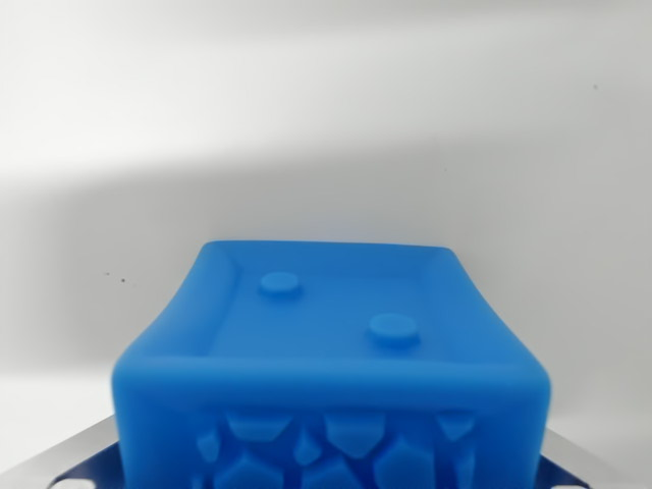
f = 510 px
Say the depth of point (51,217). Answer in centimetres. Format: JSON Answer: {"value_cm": 11.1}
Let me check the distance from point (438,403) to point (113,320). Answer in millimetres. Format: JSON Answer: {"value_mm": 81}
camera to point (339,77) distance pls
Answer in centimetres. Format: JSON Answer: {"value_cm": 10.1}
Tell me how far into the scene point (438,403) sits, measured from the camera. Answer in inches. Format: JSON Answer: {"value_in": 2.6}
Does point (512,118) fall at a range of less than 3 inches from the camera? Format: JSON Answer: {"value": false}
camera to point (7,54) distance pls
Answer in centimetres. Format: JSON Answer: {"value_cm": 10.1}
